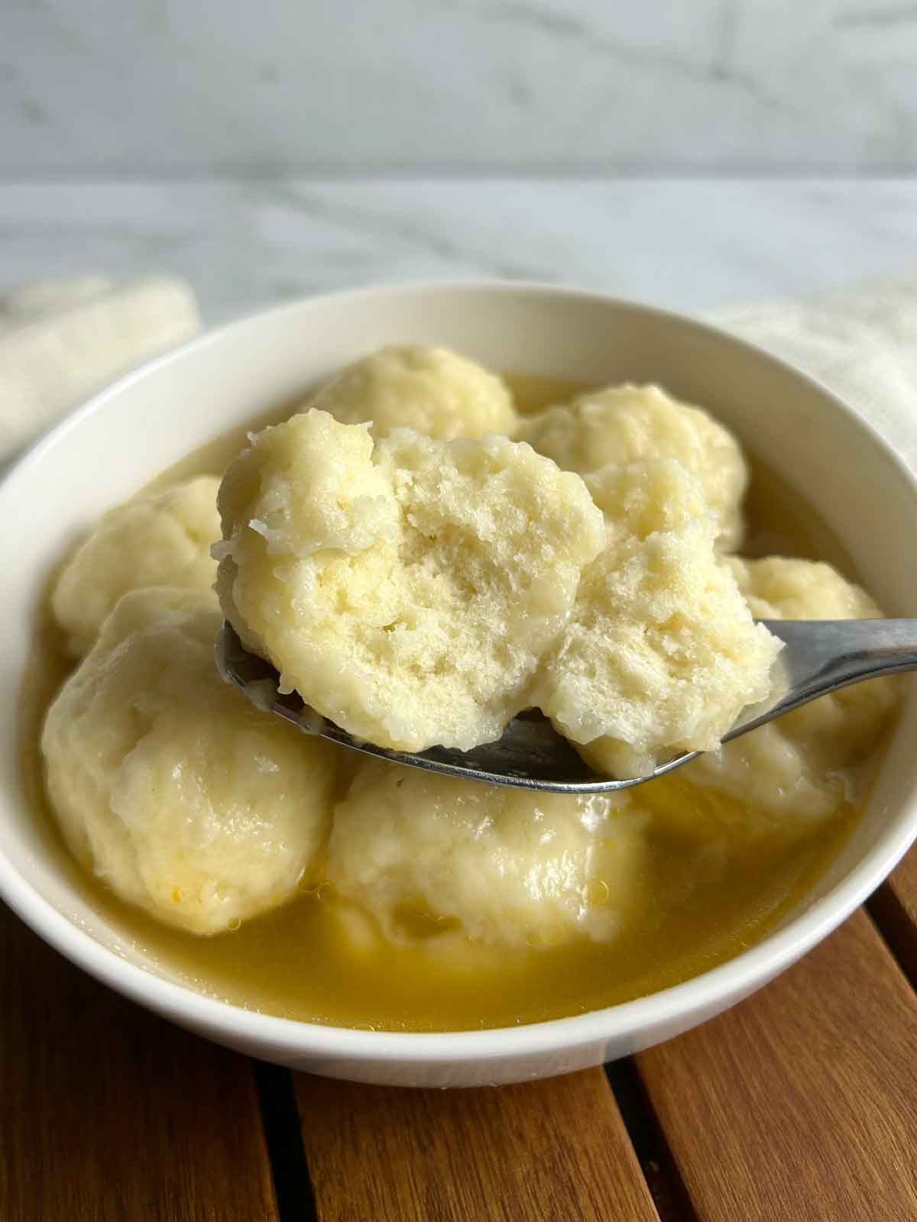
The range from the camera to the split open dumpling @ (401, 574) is 0.22m.
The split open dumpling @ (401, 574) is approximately 0.04m in width.
